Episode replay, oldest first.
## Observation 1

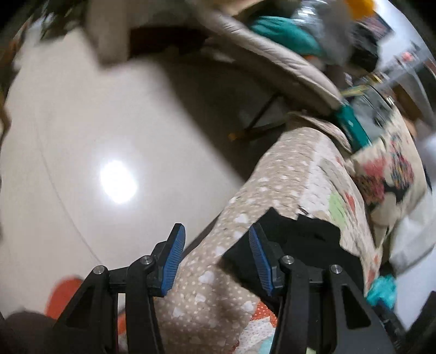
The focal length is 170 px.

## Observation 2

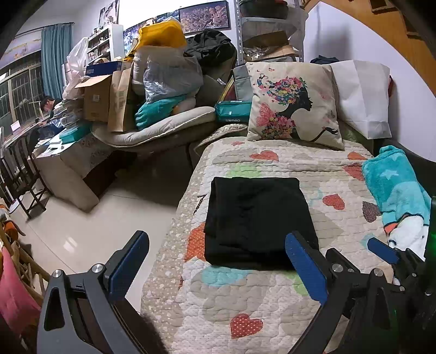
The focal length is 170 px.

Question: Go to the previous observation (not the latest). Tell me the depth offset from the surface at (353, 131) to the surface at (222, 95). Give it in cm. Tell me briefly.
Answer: It's 41.9 centimeters farther away.

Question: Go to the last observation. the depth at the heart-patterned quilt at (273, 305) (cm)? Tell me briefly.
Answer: I'd estimate 18.9 centimeters.

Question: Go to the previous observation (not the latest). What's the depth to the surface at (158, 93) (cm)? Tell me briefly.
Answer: 61.6 centimeters or so.

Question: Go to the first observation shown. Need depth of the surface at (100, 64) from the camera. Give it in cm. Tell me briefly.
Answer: 51.3 centimeters from the camera.

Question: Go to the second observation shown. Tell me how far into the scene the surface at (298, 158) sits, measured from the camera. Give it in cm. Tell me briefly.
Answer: About 48.3 centimeters from the camera.

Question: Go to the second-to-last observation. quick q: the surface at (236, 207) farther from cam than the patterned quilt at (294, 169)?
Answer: no

